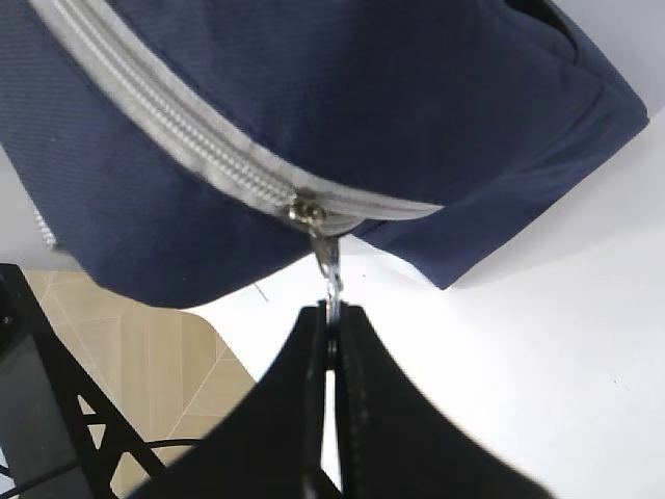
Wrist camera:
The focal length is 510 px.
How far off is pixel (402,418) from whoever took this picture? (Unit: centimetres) Pixel (402,418) appears at a camera distance of 7.4 cm.
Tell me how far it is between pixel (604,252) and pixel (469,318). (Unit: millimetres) The distance of pixel (604,252) from pixel (469,318) is about 76 mm.
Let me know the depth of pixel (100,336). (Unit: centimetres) The camera sees pixel (100,336) at a depth of 191.0 cm.
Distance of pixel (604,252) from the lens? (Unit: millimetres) The camera sees pixel (604,252) at a depth of 250 mm.
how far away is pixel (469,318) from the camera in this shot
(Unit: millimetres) From where the picture was taken, pixel (469,318) is about 282 mm away.
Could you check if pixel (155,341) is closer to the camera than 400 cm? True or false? true
